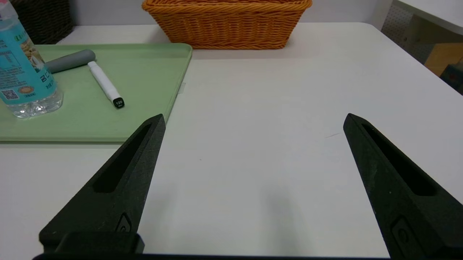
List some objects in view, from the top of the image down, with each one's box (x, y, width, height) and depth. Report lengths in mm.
- brown wicker basket: [142, 0, 170, 49]; 411 mm
- clear plastic bottle: [0, 0, 63, 118]; 281 mm
- brown wicker basket: [10, 0, 64, 44]; 470 mm
- green tray: [0, 43, 192, 99]; 373 mm
- gray cylindrical object: [46, 49, 50, 24]; 402 mm
- white marker pen: [88, 61, 37, 47]; 323 mm

